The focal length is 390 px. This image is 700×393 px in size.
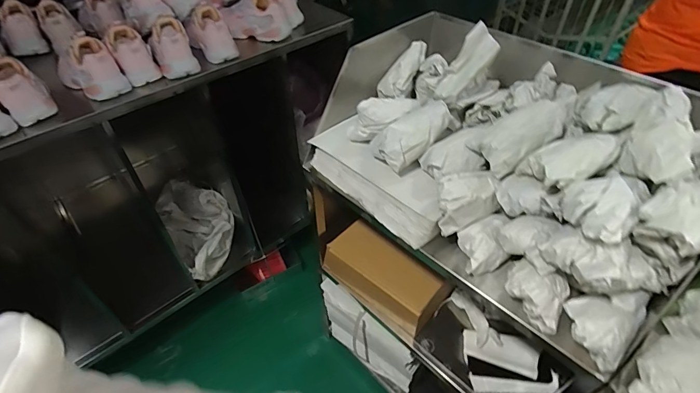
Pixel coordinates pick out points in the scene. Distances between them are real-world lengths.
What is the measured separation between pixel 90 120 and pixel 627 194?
920 mm

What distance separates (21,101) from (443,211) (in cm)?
78.3

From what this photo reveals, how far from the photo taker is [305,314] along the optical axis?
140.2 centimetres

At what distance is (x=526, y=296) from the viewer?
536mm

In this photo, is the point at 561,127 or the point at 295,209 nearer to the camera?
the point at 561,127

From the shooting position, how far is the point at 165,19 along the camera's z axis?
862 mm

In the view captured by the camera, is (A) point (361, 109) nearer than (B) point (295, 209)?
Yes

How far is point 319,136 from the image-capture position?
2.616ft

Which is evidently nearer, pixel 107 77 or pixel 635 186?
pixel 635 186

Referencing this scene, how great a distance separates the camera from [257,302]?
4.655 feet

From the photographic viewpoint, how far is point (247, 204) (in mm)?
1573

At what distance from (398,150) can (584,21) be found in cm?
172.0

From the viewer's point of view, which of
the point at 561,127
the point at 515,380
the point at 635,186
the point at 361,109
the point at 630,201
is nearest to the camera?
the point at 630,201

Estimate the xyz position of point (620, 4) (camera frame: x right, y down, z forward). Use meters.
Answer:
(1.180, -0.840, 1.697)

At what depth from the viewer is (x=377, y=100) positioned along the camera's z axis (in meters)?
0.725

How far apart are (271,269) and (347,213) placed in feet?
1.894

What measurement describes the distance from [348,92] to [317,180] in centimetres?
21.7

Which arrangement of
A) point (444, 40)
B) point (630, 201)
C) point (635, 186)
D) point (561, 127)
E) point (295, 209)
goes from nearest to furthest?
point (630, 201) < point (635, 186) < point (561, 127) < point (444, 40) < point (295, 209)

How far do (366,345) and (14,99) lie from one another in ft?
3.165

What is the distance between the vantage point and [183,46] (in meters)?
0.857

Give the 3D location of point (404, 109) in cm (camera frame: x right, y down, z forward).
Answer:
(10.4, -16.5, 73.9)

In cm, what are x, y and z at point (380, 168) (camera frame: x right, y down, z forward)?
(5.5, -5.1, 70.3)

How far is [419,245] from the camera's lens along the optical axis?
64.1 cm
